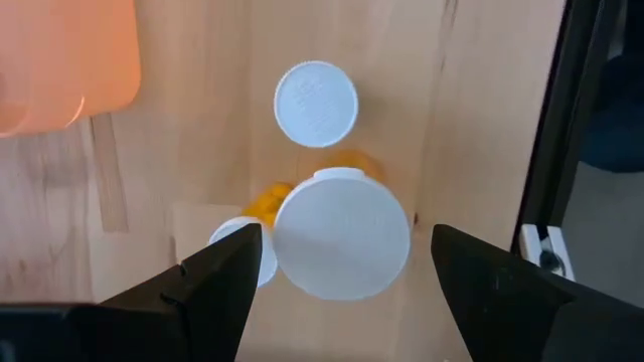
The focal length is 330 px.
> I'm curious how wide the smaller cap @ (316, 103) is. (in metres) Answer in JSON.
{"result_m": 0.026}
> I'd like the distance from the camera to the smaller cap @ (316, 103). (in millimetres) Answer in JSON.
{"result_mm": 102}
